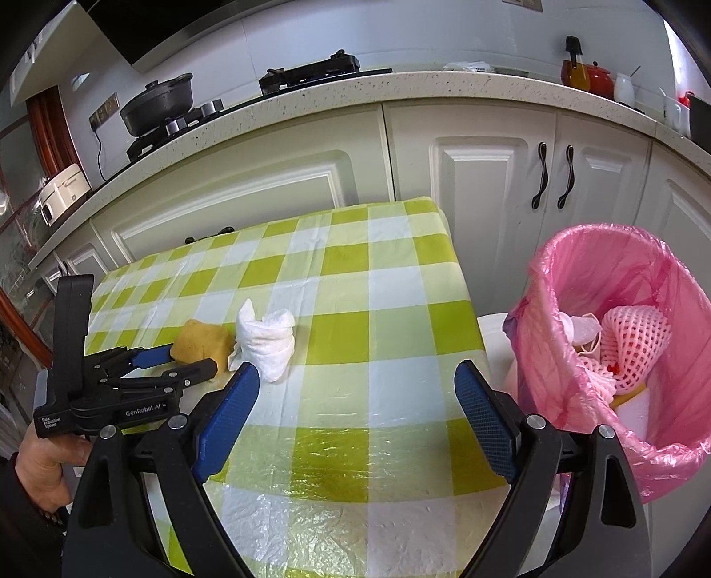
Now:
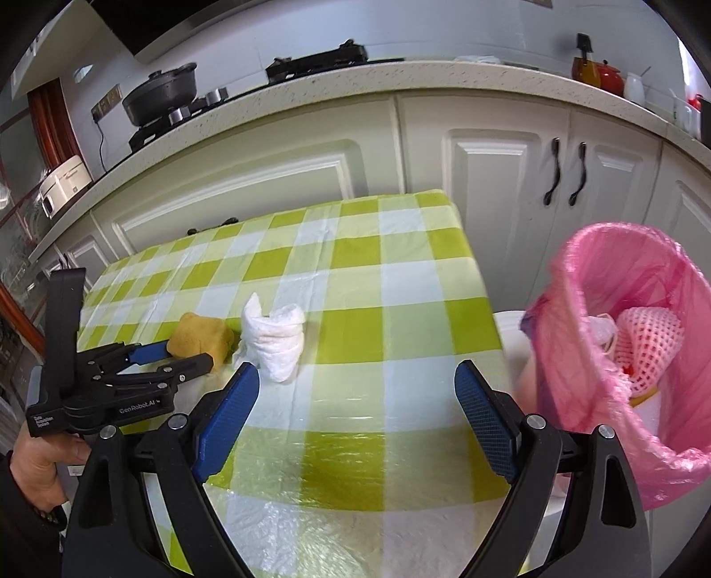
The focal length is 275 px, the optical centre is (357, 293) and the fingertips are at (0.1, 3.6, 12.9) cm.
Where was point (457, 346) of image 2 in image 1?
[439, 347]
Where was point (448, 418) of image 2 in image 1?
[428, 415]
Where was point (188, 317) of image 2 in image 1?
[191, 324]
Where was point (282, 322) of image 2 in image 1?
[274, 326]
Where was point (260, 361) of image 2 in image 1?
[254, 362]
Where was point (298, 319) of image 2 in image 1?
[288, 323]
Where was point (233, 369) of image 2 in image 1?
[232, 370]
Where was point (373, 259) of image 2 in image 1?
[361, 266]
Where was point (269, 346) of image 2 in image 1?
[262, 348]
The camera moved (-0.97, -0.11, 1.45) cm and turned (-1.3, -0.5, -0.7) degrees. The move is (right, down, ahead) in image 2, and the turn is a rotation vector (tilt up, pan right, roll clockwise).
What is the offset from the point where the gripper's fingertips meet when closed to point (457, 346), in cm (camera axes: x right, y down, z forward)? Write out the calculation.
In image 1: (439, 347)
Lens distortion: too large to triangulate
Depth by eye ≈ 20.5 cm
Right of the camera ≈ 8.0 cm
Down from the camera ≈ 4.2 cm
From the fingertips = (right, down, depth) − fingertips = (8.0, 4.2, 20.5) − (0.1, 3.6, 12.9) = (7.9, 0.6, 7.6) cm
Between the fingers? no
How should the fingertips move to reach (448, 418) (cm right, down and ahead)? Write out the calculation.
In image 1: (428, 415)
Lens distortion: too large to triangulate
Depth by eye ≈ 16.7 cm
Right of the camera ≈ 6.3 cm
Down from the camera ≈ 8.6 cm
From the fingertips = (right, down, depth) − fingertips = (6.3, 8.6, 16.7) − (0.1, 3.6, 12.9) = (6.2, 5.0, 3.8) cm
Between the fingers? no
